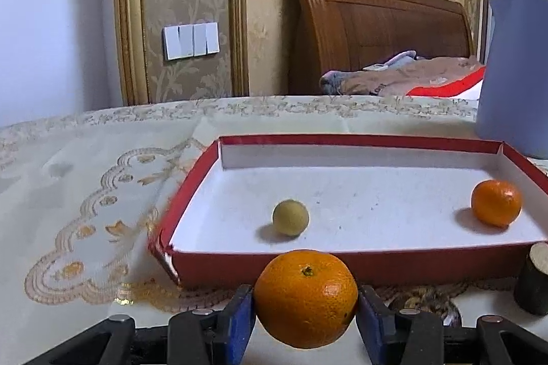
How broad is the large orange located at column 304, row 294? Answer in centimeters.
3.9 centimeters.
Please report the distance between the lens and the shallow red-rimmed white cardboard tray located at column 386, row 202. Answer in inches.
12.7 inches.
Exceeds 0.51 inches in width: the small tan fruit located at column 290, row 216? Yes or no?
Yes.
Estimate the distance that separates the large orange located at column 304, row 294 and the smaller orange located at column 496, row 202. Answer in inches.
8.5 inches.
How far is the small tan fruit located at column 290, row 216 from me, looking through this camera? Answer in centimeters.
27.0 centimeters.
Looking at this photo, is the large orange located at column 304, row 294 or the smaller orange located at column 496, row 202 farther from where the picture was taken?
The smaller orange.
